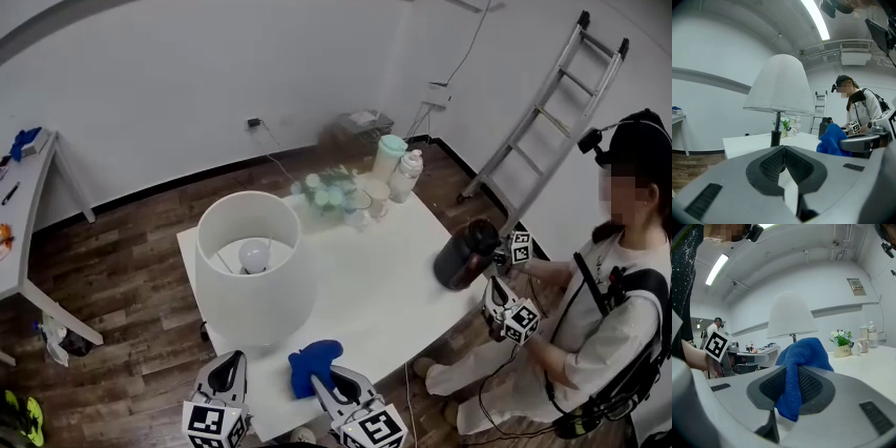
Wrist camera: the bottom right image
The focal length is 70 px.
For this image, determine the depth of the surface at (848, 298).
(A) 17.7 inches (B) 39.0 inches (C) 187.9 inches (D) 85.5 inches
B
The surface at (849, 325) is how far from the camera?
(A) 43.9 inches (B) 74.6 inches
A
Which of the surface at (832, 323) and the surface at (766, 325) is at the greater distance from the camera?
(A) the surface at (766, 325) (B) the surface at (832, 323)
A
